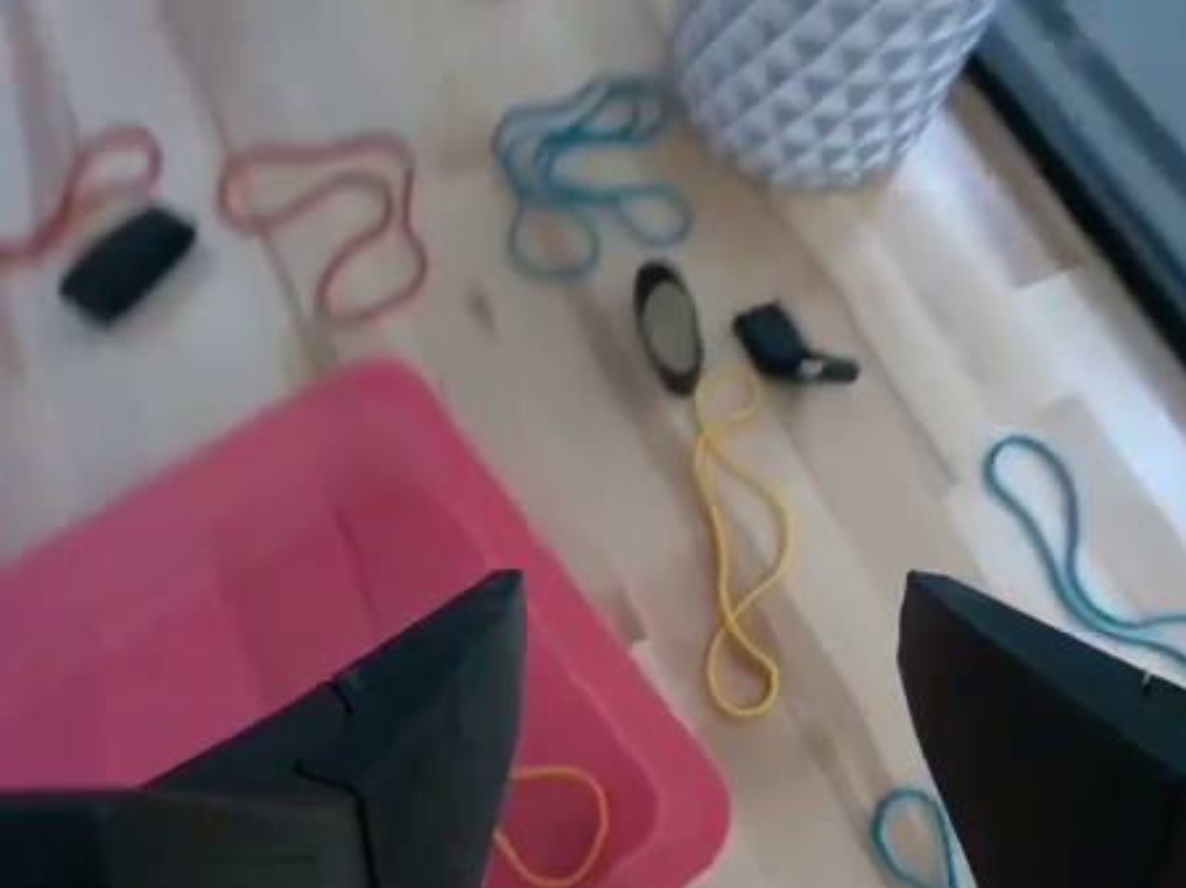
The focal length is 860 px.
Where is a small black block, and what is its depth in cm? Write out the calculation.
Pixel: (130, 262)
Endpoints: (79, 310), (175, 214)
Size in pixels = sqrt((175 - 79)**2 + (310 - 214)**2) = 136 px
Actual size ~ 5.4 cm
Depth = focal length * actual size / size in pixels = 860 * 5.4 / 136 = 34.1 cm
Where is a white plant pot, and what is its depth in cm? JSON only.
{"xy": [815, 77], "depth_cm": 33.7}
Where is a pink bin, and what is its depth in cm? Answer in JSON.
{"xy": [183, 615], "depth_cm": 30.3}
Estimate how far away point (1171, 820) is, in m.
0.061
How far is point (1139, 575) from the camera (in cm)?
34.6
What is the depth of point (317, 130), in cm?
38.6
